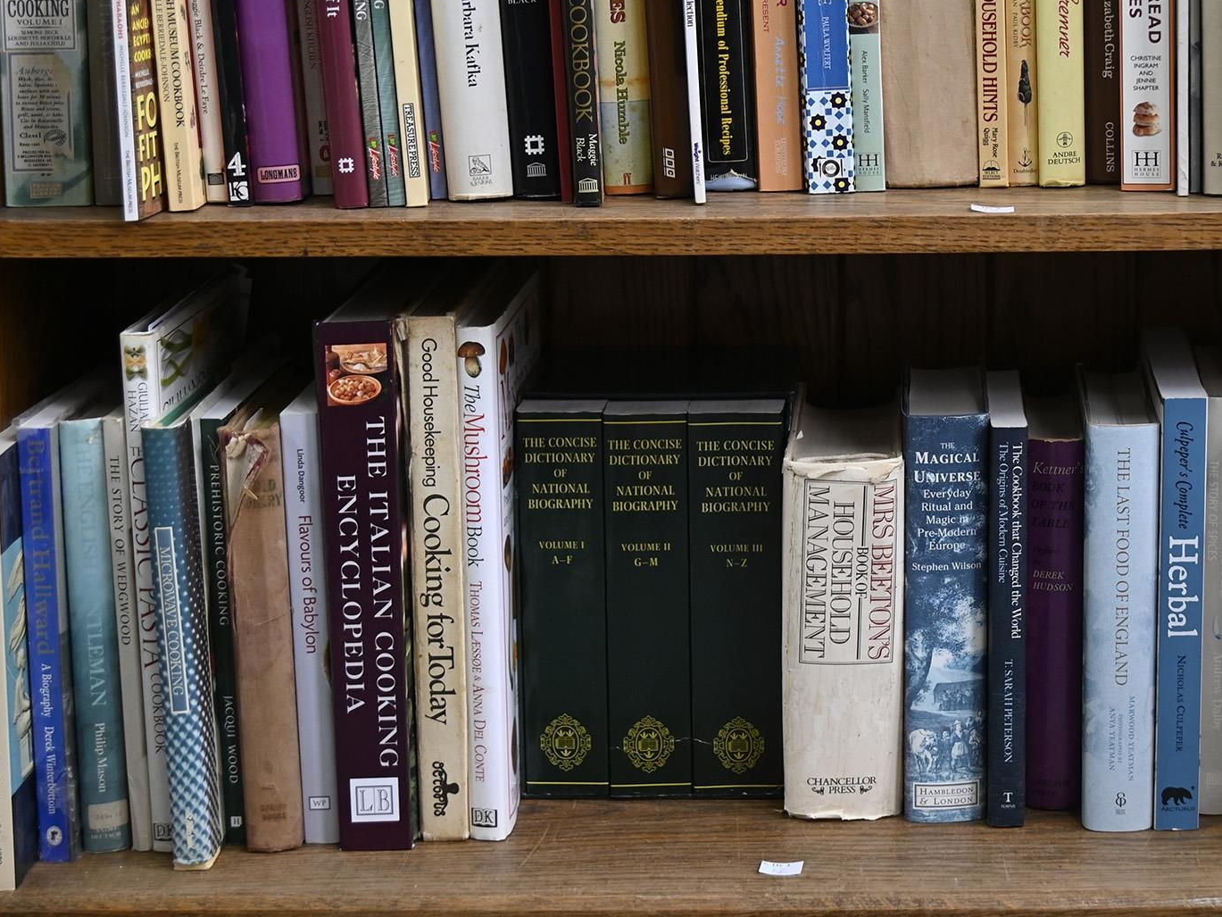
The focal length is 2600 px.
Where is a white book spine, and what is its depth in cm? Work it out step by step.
Position in the image: (436, 572)
Opposite edges: (429, 315), (444, 837)
Span in the image = sqrt((444 - 429)^2 + (837 - 315)^2) = 522 px
Physical span ≈ 29.4 cm
Depth = focal length * physical span / span in the image = 2600 * 29.4 / 522 = 146.4 cm
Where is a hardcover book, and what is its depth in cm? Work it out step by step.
Position in the image: (367, 565)
Opposite edges: (356, 292), (372, 844)
Span in the image = sqrt((372 - 356)^2 + (844 - 292)^2) = 552 px
Physical span ≈ 31.0 cm
Depth = focal length * physical span / span in the image = 2600 * 31.0 / 552 = 146.0 cm
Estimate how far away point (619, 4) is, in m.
1.447
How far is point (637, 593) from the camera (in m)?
1.512
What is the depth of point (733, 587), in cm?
151.2
